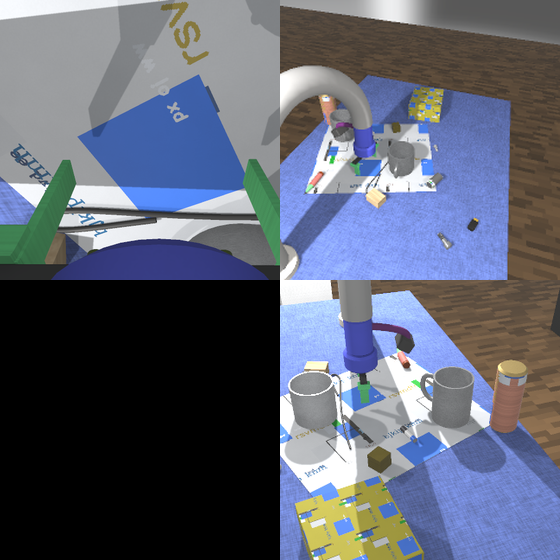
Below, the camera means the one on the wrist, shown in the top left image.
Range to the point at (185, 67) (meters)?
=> 0.107 meters.
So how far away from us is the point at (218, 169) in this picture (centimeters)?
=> 13.6 centimeters.
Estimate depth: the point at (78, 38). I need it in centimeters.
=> 10.6 centimeters.
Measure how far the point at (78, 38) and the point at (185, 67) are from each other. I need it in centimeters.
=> 4.9 centimeters.
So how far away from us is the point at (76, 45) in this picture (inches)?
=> 4.2 inches.
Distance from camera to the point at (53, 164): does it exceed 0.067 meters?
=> Yep.
